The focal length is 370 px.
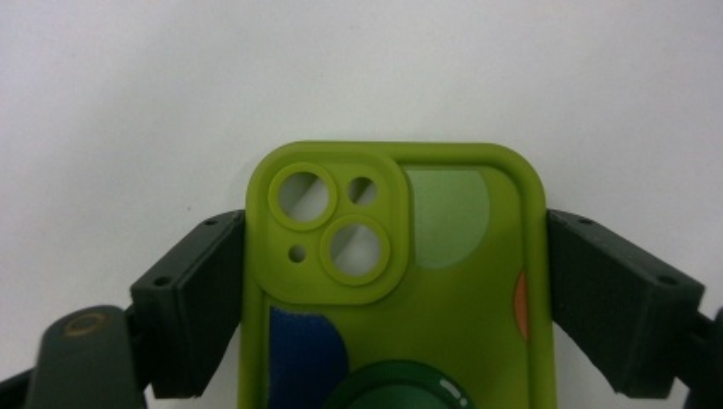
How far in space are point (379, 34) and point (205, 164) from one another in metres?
0.069

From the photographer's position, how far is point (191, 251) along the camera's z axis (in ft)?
0.239

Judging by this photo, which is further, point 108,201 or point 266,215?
point 108,201

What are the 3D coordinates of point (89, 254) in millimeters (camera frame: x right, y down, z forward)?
(-81, 15, 109)

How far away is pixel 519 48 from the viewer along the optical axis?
0.119 meters

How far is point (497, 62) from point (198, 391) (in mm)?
120

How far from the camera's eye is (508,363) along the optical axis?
0.086 m

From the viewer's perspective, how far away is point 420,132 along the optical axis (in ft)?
0.377

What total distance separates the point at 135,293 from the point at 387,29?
103 mm

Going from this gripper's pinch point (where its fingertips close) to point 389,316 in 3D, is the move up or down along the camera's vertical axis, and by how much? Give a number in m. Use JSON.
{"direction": "down", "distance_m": 0.019}

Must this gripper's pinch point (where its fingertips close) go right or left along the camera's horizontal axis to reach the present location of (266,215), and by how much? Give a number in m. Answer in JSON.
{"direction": "left", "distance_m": 0.032}

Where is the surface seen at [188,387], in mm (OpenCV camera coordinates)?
(-31, 33, 66)

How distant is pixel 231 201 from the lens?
0.111 metres

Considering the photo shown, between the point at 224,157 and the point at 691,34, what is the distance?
15.6cm

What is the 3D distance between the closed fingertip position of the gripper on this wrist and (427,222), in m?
0.025

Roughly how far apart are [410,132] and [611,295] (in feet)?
0.225

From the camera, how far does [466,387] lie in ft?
0.280

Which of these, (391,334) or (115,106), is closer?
(391,334)

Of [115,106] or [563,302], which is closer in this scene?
[563,302]

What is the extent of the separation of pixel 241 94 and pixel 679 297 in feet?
0.382

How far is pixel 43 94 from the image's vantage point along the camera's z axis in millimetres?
116

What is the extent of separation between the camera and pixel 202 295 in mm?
68

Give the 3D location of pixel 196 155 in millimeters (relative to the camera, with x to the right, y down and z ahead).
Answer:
(-50, -15, 113)

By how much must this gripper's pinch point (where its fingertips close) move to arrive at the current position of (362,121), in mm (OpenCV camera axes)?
(-9, -33, 2)

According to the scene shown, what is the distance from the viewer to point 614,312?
67 millimetres
